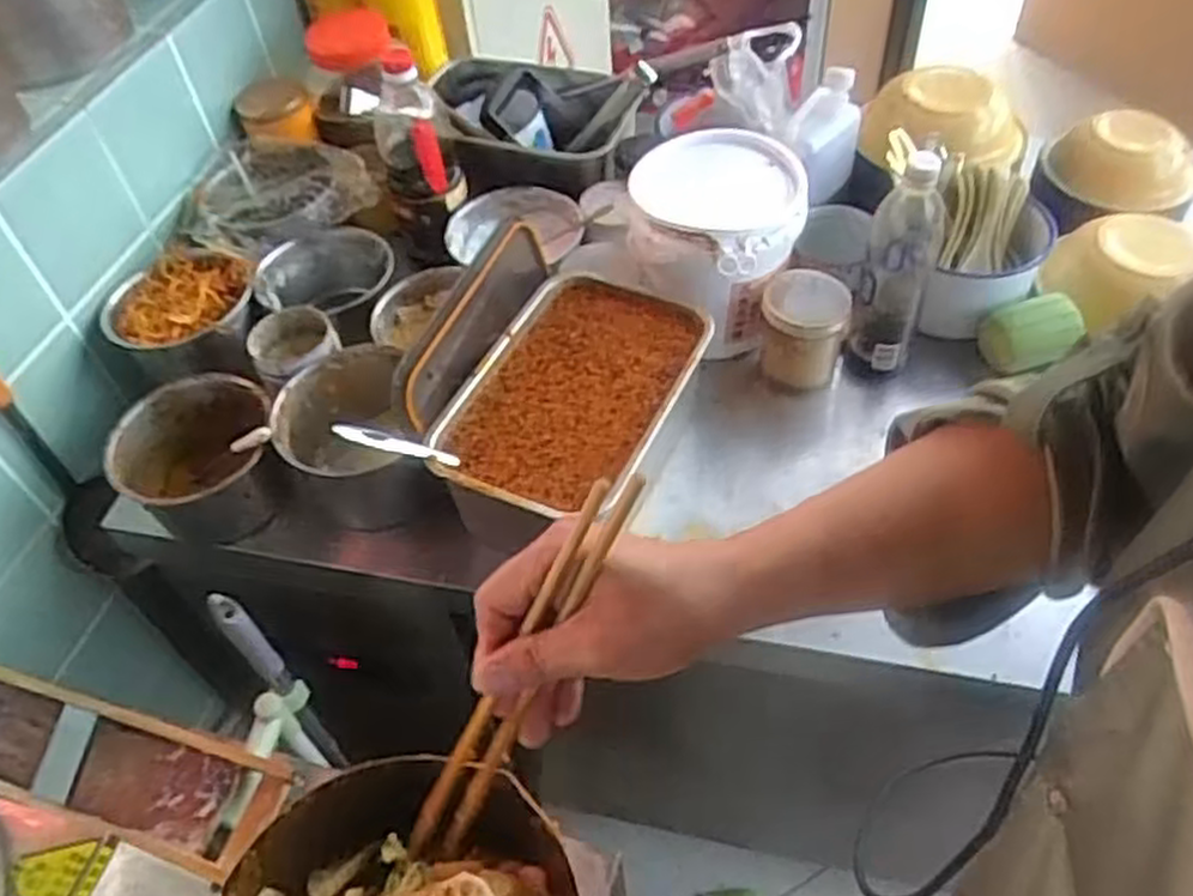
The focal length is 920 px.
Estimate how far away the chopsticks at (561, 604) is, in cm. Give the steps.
Endpoints: (636, 474), (436, 853)
True size: about 21.7 cm
Size in pixels = sqrt((636 - 436)^2 + (853 - 474)^2) = 429 px
Distance from the camera = focal length * true size / size in pixels = 920 * 21.7 / 429 = 46.5 cm
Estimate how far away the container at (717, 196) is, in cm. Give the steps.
Endpoints: (644, 155), (786, 260)
True size: about 17.9 cm
Size in pixels = sqrt((786 - 644)^2 + (260 - 155)^2) = 177 px
Distance from the camera = focal length * true size / size in pixels = 920 * 17.9 / 177 = 93.0 cm
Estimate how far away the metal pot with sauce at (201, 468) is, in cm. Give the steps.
Endpoints: (104, 474), (282, 475)
True size: about 17.9 cm
Size in pixels = sqrt((282 - 104)^2 + (475 - 474)^2) = 178 px
Distance from the camera = focal length * true size / size in pixels = 920 * 17.9 / 178 = 92.5 cm
